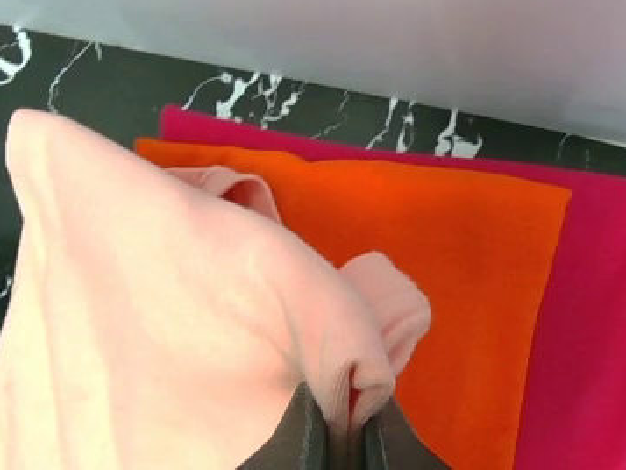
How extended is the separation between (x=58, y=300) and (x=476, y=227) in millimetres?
154

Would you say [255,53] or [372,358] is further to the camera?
[255,53]

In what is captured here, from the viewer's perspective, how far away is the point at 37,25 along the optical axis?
400 millimetres

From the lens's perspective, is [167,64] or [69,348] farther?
[167,64]

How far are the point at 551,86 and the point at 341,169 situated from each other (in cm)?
12.0

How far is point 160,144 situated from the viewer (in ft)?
1.040

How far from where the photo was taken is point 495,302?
263 mm

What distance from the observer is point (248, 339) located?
0.156 metres

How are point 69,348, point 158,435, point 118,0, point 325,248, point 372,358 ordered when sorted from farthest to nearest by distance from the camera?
point 118,0
point 325,248
point 69,348
point 158,435
point 372,358

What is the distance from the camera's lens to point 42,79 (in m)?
0.399

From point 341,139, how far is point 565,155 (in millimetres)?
121

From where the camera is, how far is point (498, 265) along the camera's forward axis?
26.6 centimetres

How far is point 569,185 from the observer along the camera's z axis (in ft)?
1.035

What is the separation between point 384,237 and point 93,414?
12.9 cm

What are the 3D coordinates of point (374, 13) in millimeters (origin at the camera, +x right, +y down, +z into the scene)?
(27, -95, 306)

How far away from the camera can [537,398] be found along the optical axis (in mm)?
288

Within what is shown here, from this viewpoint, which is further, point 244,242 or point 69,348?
point 69,348

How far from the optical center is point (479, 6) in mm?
281

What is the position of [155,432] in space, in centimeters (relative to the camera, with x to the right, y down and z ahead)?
(-4.2, 5.3, 18.2)

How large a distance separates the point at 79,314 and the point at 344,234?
111 mm

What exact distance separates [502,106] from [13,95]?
0.873 feet

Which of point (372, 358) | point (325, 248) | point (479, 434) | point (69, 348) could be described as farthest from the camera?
point (325, 248)

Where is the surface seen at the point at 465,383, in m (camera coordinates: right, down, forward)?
(0.059, 0.057, 0.258)
